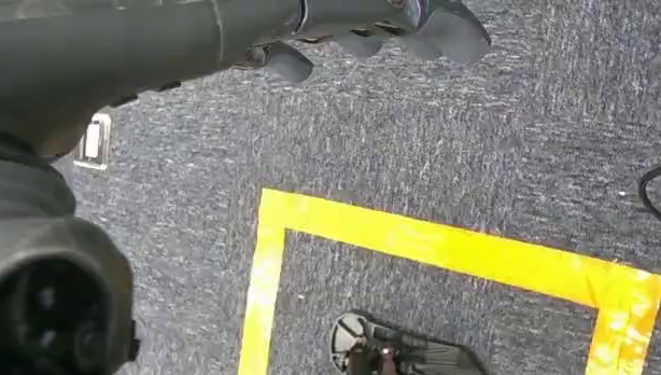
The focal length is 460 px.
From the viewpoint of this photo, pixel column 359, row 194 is 0.677m away.
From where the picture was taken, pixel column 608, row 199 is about 0.504m away.
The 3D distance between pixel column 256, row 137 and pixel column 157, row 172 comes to 0.251m.
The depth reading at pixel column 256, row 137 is 0.777m.
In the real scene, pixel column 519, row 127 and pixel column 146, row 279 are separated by 0.757m, point to point.
